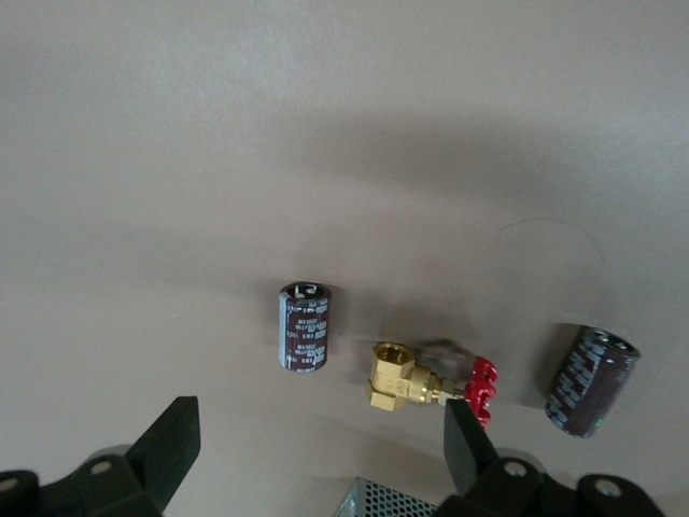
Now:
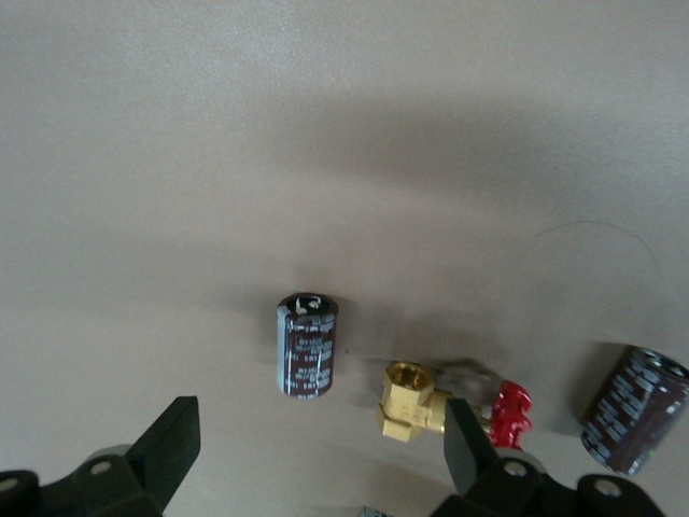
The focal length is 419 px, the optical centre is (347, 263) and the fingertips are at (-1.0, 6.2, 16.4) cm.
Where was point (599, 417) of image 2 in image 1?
[559, 389]
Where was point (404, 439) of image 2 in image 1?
[389, 409]
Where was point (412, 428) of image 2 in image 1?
[396, 398]
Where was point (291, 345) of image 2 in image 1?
[291, 324]
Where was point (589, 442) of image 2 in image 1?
[551, 411]
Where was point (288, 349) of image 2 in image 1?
[288, 328]
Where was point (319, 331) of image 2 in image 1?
[315, 312]
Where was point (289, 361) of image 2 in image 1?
[289, 339]
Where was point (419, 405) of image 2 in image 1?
[401, 378]
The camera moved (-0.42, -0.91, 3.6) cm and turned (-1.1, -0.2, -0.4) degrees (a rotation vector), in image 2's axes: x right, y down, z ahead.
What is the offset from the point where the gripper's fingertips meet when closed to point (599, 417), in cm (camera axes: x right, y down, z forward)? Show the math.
In image 1: (559, 389)
Lens distortion: small
Without the rotation = (559, 389) rotated by (1.1, 0.2, 0.4) degrees = (559, 382)
Shift in x = 559 - 599 = -40 px
Pixels from centre = 559 - 347 = 212 px
Depth = (focal length · move right - pixels from centre · move ahead) / shift = (419 · (-0.42) - 212 · 3.6) / (-40) = (-175.98 - 763.2) / (-40) = -939.18 / (-40) = 23.5 cm
Right of the camera ≈ 14.3 cm
Down from the camera ≈ 8.8 cm
From the fingertips = (right, down, depth) - fingertips = (14.3, 8.8, 23.5) - (-1.0, 6.2, 16.4) = (15.3, 2.6, 7.1) cm
Between the fingers? no
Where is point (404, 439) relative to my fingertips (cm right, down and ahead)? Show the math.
In image 1: (389, 409)
Lens distortion: small
Without the rotation = (389, 409) rotated by (1.1, 0.2, 0.4) degrees = (389, 400)
Shift in y = 400 - 439 = -39 px
Pixels from centre = 400 - 263 = 137 px
Depth = (focal length · move down - pixels from centre · move ahead) / shift = (419 · (-0.91) - 137 · 3.6) / (-39) = (-381.29 - 493.2) / (-39) = -874.49 / (-39) = 22.4 cm
Right of the camera = (x - centre x) · depth / focal length = (404 - 347) · 22.4 / 419 = 3.0 cm
Down from the camera = (y - centre y) · depth / focal length = (439 - 263) · 22.4 / 419 = 9.4 cm
From the fingertips = (right, down, depth) - fingertips = (3.0, 9.4, 22.4) - (-1.0, 6.2, 16.4) = (4.0, 3.2, 6.0) cm
Between the fingers? no
